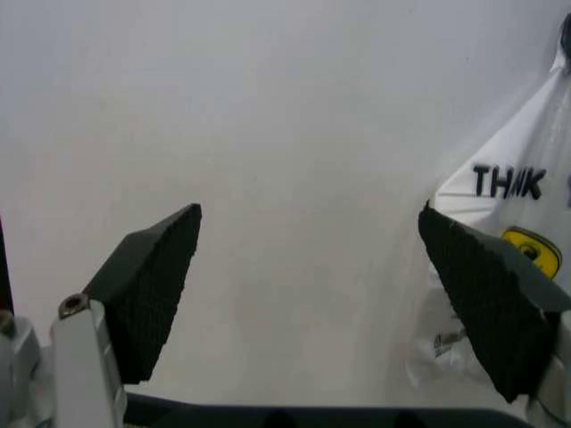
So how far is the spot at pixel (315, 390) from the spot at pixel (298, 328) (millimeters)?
Close to 103 millimeters.
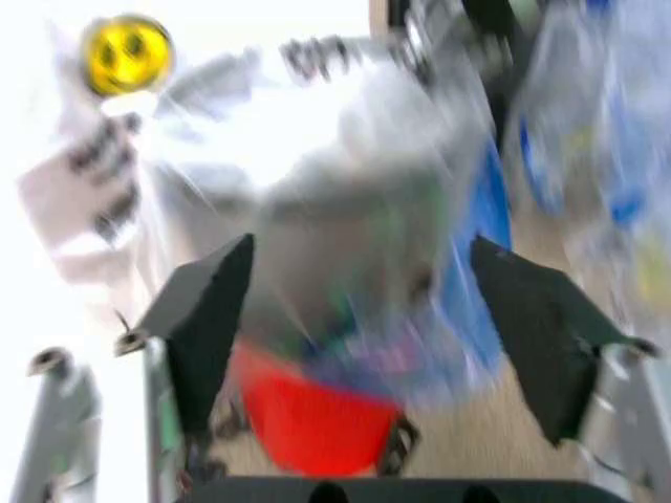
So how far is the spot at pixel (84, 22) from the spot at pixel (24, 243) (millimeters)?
Close to 191 millimeters.
